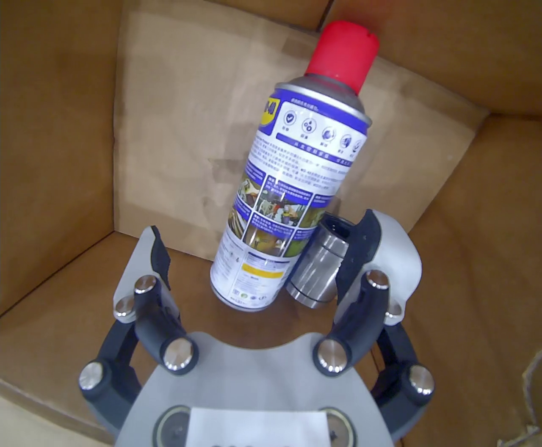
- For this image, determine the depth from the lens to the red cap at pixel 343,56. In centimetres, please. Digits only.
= 10.0
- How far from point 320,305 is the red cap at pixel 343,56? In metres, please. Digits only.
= 0.179
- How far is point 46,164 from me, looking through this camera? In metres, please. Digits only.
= 0.119
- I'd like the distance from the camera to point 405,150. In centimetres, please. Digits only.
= 15.7
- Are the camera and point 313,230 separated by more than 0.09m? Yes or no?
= Yes.
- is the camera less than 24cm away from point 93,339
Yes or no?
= Yes.
